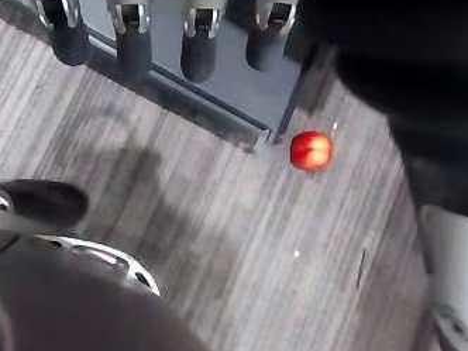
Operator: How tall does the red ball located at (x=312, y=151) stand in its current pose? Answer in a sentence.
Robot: The red ball located at (x=312, y=151) rises 2.0 inches from the floor.
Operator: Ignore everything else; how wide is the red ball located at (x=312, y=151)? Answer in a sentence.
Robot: Width-wise, the red ball located at (x=312, y=151) comes in at 2.4 inches.
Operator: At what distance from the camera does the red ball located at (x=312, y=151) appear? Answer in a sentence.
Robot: Measured from the camera, the red ball located at (x=312, y=151) is 26.2 inches away.
